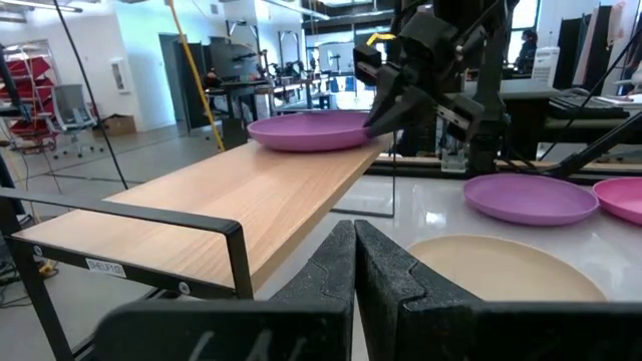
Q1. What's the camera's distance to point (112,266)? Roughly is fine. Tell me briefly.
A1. Somewhere near 19 cm.

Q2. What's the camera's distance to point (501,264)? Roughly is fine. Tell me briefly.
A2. Somewhere near 39 cm.

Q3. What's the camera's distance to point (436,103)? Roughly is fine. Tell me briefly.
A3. Somewhere near 39 cm.

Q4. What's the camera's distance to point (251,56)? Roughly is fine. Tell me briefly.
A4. Somewhere near 432 cm.

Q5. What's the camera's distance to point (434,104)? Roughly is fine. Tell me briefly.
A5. Somewhere near 38 cm.

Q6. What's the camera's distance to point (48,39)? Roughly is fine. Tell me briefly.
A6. Somewhere near 414 cm.

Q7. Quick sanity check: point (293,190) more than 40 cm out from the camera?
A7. No

